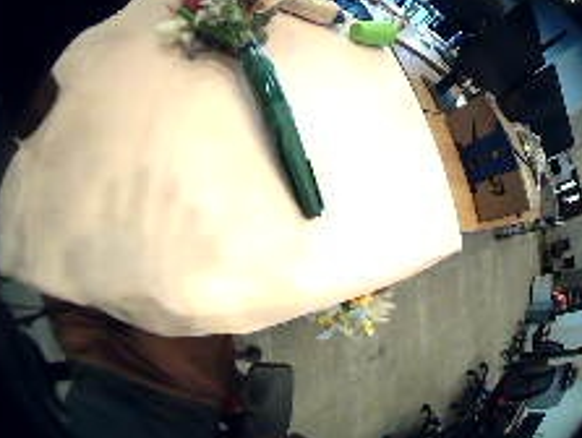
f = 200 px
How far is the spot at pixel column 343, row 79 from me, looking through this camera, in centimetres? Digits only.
31.4
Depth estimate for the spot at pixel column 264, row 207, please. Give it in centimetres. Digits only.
23.2
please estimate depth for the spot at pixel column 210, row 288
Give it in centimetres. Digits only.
20.4
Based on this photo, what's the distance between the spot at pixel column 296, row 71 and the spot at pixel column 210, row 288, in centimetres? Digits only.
34.3
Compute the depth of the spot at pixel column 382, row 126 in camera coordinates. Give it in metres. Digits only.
0.321
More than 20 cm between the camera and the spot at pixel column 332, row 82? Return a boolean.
true
